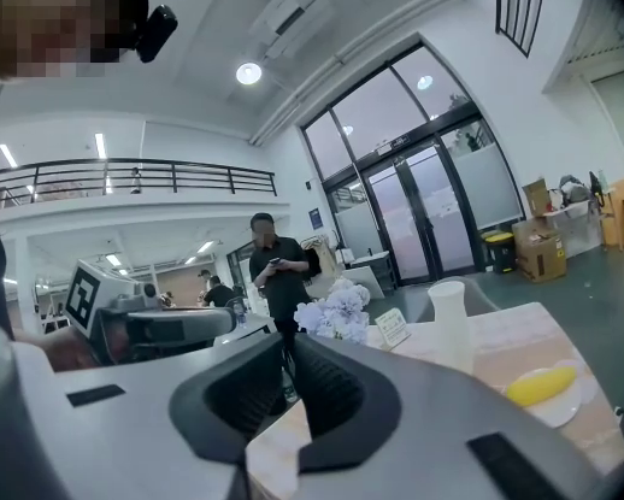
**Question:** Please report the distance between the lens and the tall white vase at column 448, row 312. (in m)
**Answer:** 0.34 meters

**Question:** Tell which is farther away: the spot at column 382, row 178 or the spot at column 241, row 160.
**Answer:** the spot at column 241, row 160

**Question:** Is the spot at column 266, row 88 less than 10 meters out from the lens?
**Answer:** yes

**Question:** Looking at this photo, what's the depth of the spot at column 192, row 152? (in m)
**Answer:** 3.23 meters

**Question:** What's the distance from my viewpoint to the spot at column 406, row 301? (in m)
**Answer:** 2.80 meters

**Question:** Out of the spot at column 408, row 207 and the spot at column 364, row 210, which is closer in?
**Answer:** the spot at column 408, row 207

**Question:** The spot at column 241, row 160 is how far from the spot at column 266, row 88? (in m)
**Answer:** 2.26 meters

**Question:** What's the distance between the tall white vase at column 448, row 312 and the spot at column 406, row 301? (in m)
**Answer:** 2.85 meters

